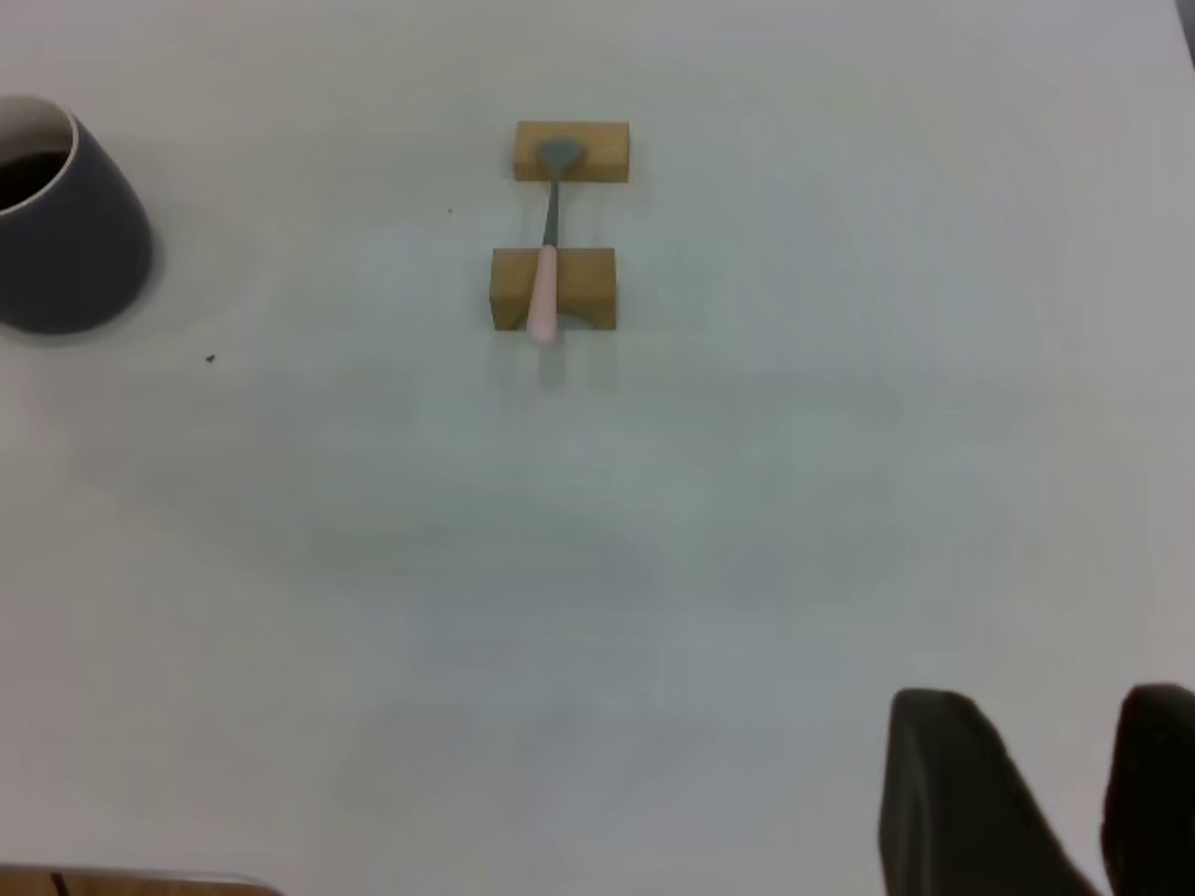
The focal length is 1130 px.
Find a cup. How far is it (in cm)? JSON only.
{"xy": [77, 241], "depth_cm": 53.3}
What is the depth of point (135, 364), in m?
0.565
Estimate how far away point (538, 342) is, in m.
0.564
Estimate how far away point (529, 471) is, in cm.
52.8
